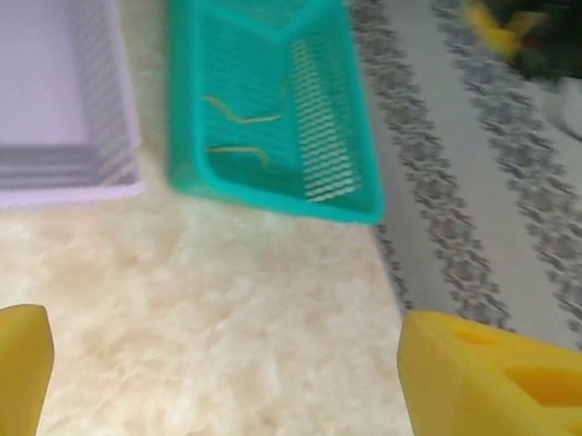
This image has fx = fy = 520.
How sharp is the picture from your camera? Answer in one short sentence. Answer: The picture is blurry overall, with soft edges and little fine detail.
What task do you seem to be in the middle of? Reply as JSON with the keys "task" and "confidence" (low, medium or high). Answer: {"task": "sorting or moving small items using the containers on the table", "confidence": "low"}
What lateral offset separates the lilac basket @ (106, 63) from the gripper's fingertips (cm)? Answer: Maybe 11.4cm to the left.
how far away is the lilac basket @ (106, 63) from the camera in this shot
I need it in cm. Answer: Maybe 49.2cm.
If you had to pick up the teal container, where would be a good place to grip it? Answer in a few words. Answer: By its raised rim
